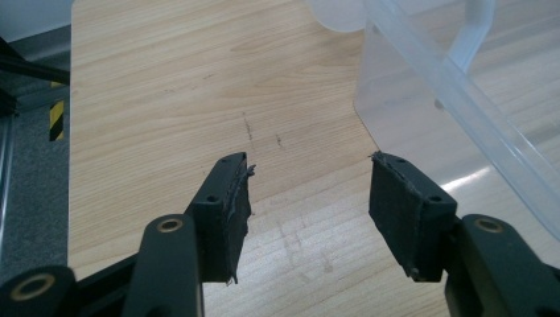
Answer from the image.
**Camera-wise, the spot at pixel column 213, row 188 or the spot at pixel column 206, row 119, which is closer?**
The spot at pixel column 213, row 188.

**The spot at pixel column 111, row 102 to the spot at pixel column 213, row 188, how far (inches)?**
9.4 inches.

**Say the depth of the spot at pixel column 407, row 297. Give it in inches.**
6.7 inches.

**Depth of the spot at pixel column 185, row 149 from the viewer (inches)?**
9.3 inches.

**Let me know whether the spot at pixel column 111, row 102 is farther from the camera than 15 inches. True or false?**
False.

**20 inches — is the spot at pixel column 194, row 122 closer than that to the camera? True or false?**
True.

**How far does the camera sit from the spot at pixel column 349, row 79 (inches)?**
10.0 inches.

